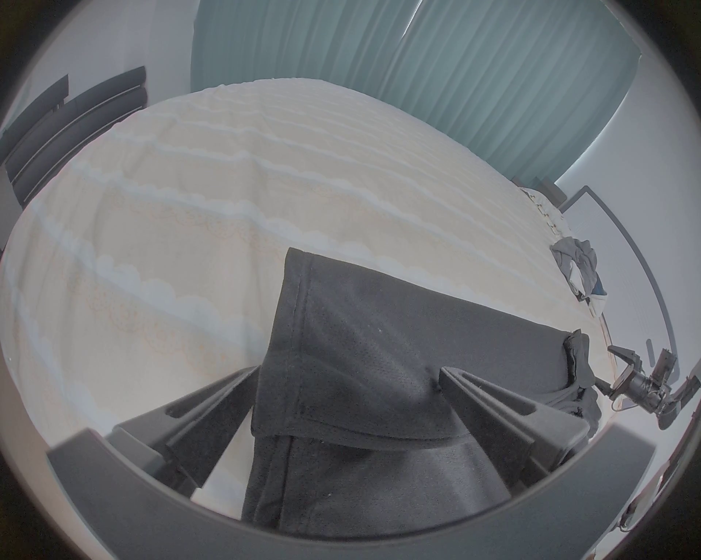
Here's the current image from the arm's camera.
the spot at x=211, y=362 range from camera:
7.3 cm
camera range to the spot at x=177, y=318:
7.5 cm
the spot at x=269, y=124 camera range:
21.2 cm
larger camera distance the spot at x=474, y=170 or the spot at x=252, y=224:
the spot at x=474, y=170
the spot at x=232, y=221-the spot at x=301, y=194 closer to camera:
the spot at x=232, y=221
